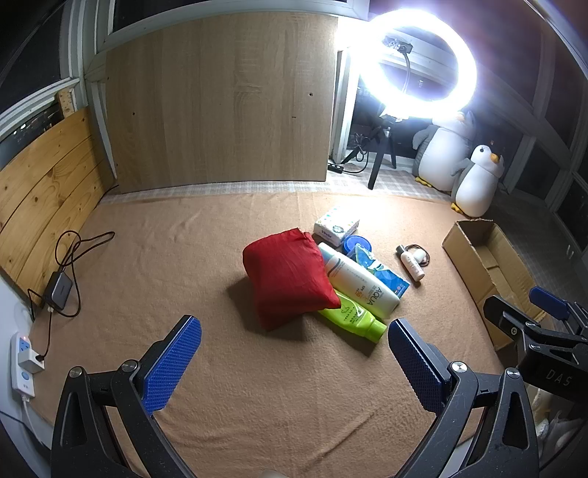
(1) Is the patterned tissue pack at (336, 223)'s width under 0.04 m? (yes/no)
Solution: no
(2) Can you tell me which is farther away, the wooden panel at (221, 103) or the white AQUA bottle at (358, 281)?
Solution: wooden panel
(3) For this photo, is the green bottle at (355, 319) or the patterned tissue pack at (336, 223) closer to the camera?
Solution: green bottle
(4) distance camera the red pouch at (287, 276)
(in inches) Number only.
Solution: 11.4
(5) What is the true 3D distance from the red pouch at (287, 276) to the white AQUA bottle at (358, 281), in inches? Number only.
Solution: 4.5
